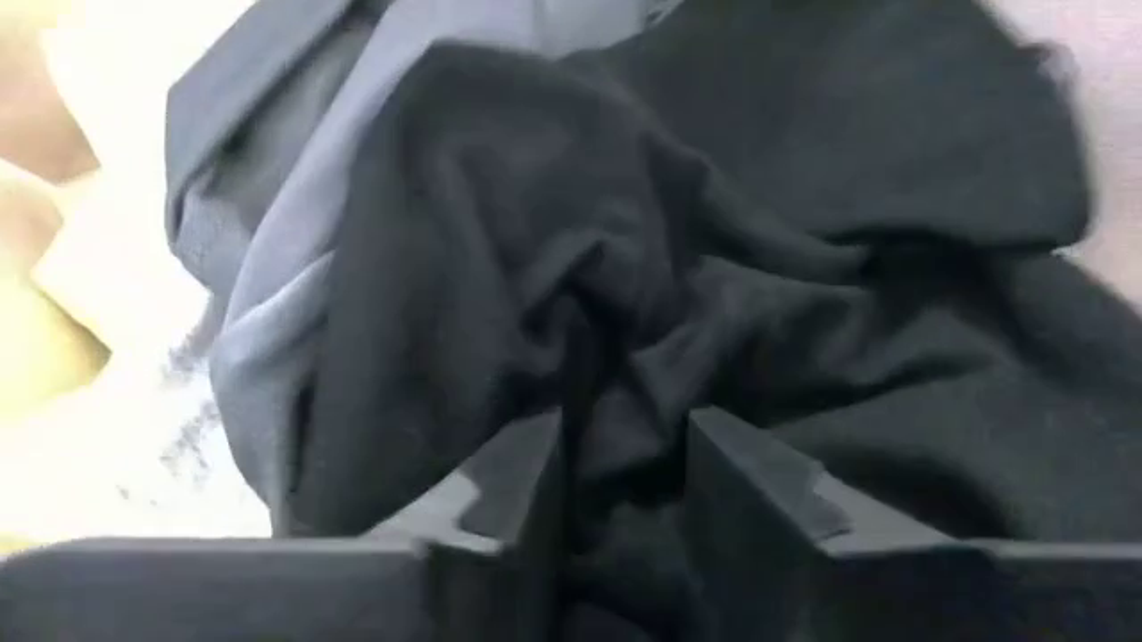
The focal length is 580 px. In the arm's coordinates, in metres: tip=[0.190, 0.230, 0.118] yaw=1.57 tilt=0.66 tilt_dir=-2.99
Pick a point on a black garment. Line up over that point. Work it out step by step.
Black garment: at (732, 214)
Where the gripper would land: (628, 426)
Offset right in the image ~ 0.023 m
Offset up in the image ~ 0.044 m
Image right, in the arm's axes = (cos(yaw), sin(yaw)) = (cos(1.57), sin(1.57)) = (0.001, 1.000)
Image up, in the arm's axes = (-sin(yaw), cos(yaw)) = (-1.000, 0.001)
Move = offset right * image right + offset up * image up = 0.023 * (0.001, 1.000) + 0.044 * (-1.000, 0.001) = (-0.044, 0.023) m
New position = tip + move = (0.190, 0.230) + (-0.044, 0.023) = (0.146, 0.253) m
Distance to move = sqrt((-0.044)**2 + 0.023**2) = 0.050 m
Lined up before moving (within 0.02 m)? 0.050 >= 0.02, so no
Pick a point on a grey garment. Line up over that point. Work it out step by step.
Grey garment: at (263, 353)
Where the gripper would land: (628, 426)
Offset right in the image ~ -0.068 m
Offset up in the image ~ 0.013 m
Image right, in the arm's axes = (cos(yaw), sin(yaw)) = (cos(1.57), sin(1.57)) = (0.001, 1.000)
Image up, in the arm's axes = (-sin(yaw), cos(yaw)) = (-1.000, 0.001)
Move = offset right * image right + offset up * image up = -0.068 * (0.001, 1.000) + 0.013 * (-1.000, 0.001) = (-0.013, -0.068) m
New position = tip + move = (0.190, 0.230) + (-0.013, -0.068) = (0.177, 0.162) m
Distance to move = sqrt((-0.013)**2 + (-0.068)**2) = 0.069 m
Lined up before moving (within 0.02 m)? 0.069 >= 0.02, so no
